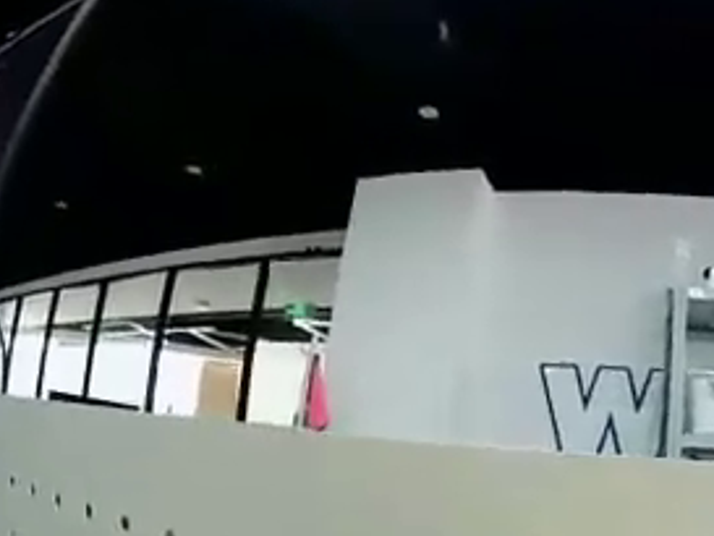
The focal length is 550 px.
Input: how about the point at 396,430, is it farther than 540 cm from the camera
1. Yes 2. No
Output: 2.
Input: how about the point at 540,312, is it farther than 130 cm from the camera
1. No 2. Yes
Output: 2.
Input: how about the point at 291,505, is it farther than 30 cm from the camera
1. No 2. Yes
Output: 1.
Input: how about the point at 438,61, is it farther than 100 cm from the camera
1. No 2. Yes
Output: 2.
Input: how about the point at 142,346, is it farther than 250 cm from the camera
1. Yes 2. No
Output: 1.
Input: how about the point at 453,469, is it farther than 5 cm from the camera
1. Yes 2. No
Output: 1.
